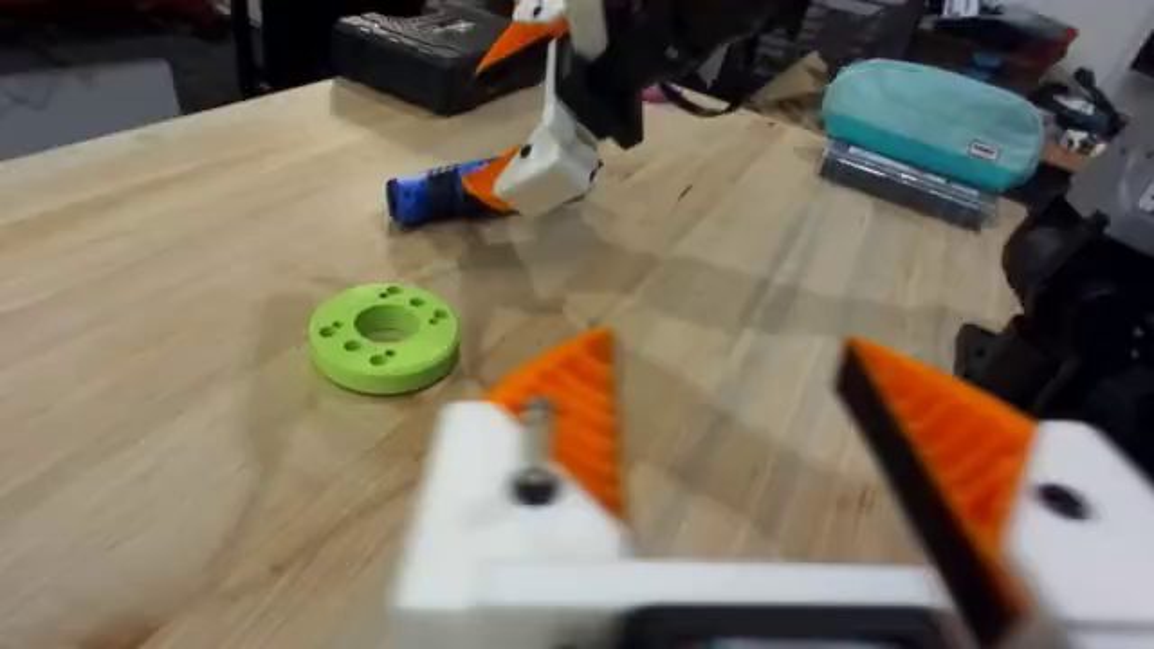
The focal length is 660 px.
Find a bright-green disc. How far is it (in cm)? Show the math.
Position in the image: (383, 330)
Edge pixels: (309, 338), (457, 338)
Apparent size = 457 − 309 = 148 px
Physical size ≈ 8.5 cm
Distance = focal length × physical size / apparent size = 660 × 8.5 / 148 = 37.9 cm
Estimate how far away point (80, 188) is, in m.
0.49
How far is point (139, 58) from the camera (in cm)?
133.7
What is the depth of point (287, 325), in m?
0.41
